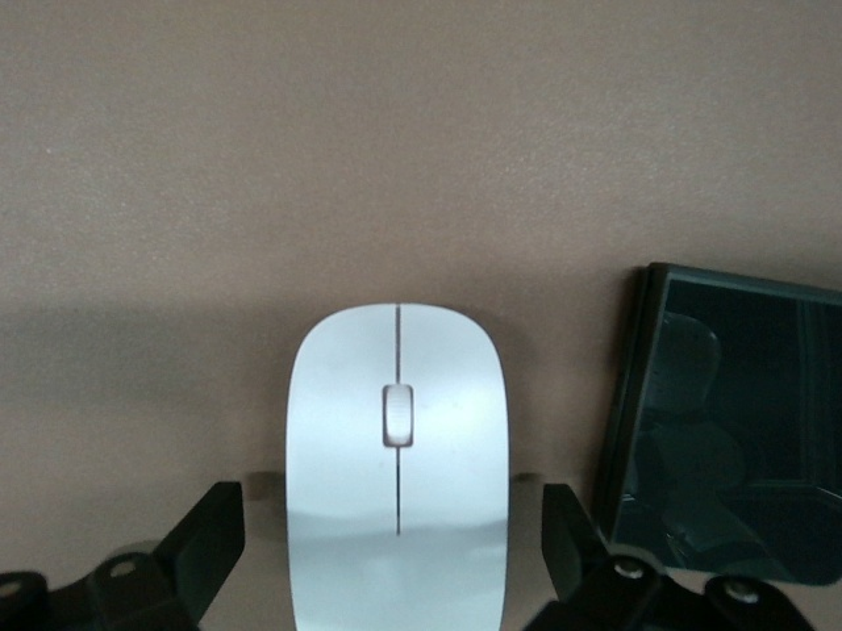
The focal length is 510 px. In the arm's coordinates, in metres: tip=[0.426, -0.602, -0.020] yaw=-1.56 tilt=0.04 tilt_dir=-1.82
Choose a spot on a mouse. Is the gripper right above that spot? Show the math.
Mouse: pixel (396, 473)
Spot straight below the gripper: (393, 513)
Gap right in the picture: about 0.003 m
Gap up in the picture: about 0.028 m
Picture right, in the arm's axes = (cos(yaw), sin(yaw)) = (cos(-1.56), sin(-1.56)) = (0.011, -1.000)
Picture up, in the arm's axes = (-sin(yaw), cos(yaw)) = (1.000, 0.011)
Move = gap right * picture right + gap up * picture up = 0.003 * (0.011, -1.000) + 0.028 * (1.000, 0.011) = (0.028, -0.003) m
New position = tip + move = (0.426, -0.602) + (0.028, -0.003) = (0.454, -0.605) m
Distance to move = sqrt(0.028^2 + (-0.003)^2) = 0.028 m
Lined up (within 0.02 m)? 0.028 >= 0.02, so no
